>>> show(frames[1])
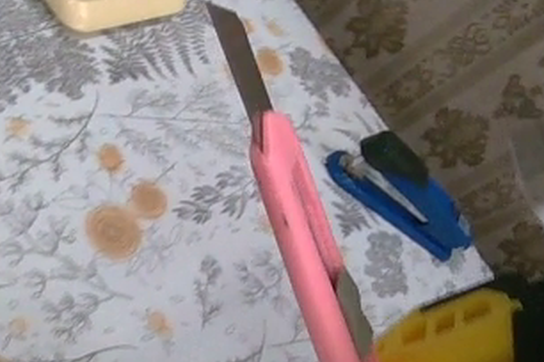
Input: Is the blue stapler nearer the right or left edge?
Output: right
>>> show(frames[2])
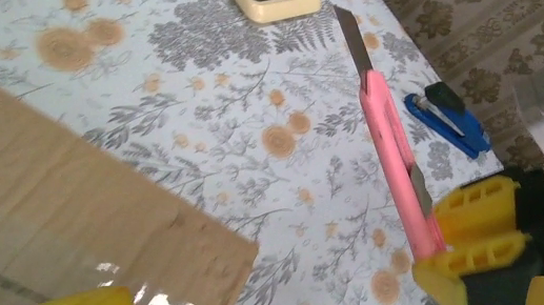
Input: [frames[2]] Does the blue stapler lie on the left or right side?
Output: right
